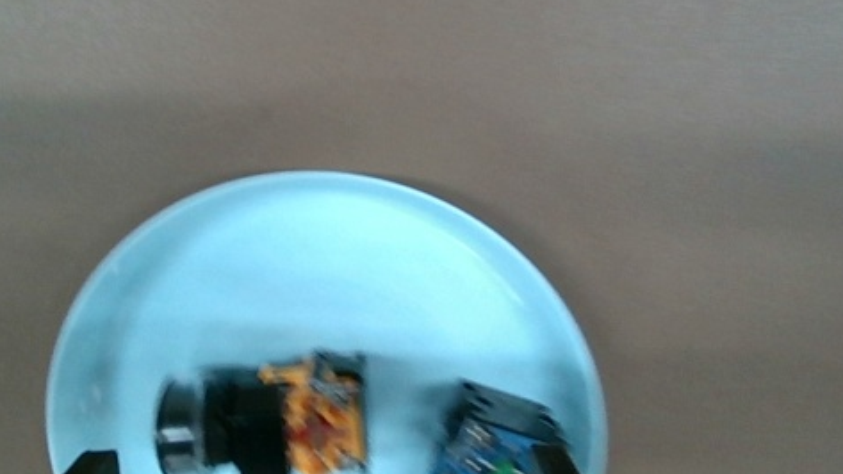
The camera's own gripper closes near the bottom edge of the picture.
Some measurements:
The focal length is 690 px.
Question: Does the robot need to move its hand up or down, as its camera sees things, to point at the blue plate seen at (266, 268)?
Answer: up

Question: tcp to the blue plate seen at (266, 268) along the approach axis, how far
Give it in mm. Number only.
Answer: 73

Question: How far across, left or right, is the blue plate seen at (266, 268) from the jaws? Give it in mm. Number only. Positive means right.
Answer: -26

